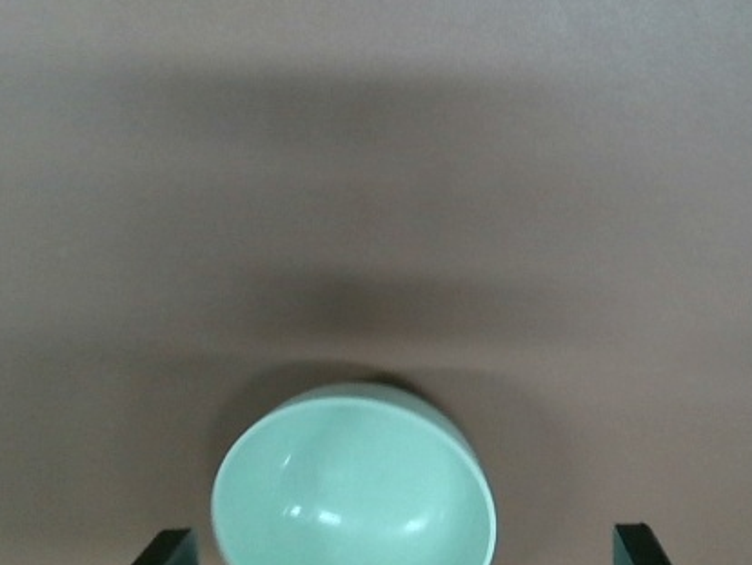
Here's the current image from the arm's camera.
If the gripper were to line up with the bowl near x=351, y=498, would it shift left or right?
left
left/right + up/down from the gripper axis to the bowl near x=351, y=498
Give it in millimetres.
left 43 millimetres, then down 84 millimetres
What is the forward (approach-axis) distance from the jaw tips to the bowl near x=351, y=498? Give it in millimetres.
208 millimetres
